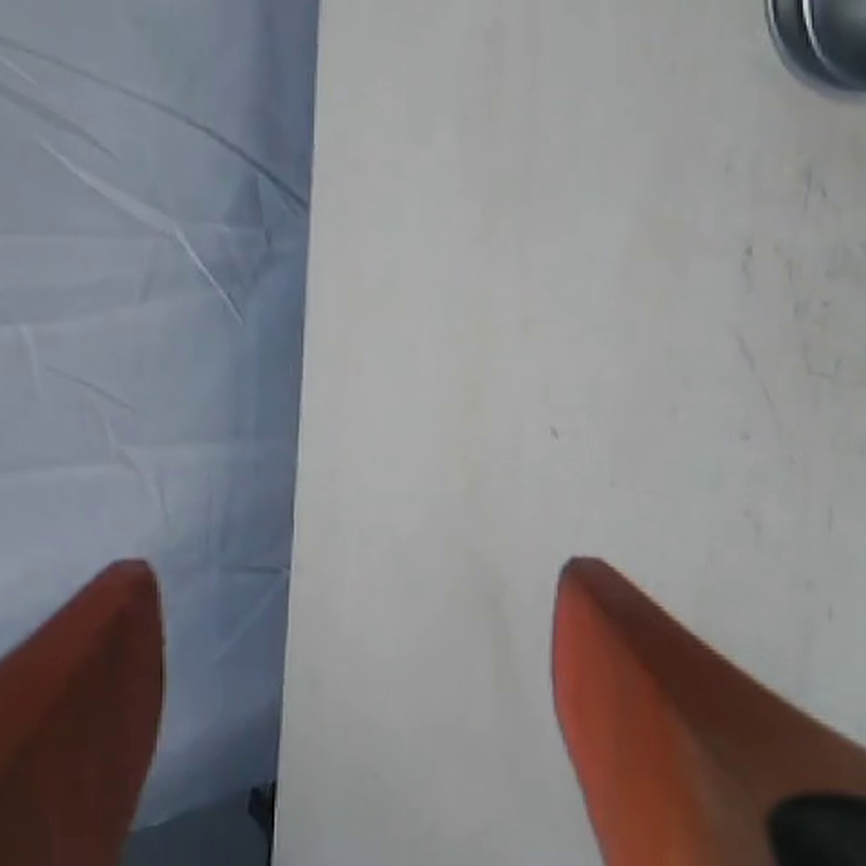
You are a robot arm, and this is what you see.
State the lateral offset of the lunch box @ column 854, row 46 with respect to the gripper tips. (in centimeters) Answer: The lateral shift required before the jaws line up with the lunch box @ column 854, row 46 is 14.3 cm right.
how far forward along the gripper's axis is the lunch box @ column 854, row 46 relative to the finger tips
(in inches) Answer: The along-axis distance from the fingertips to the lunch box @ column 854, row 46 works out to 6.8 in.
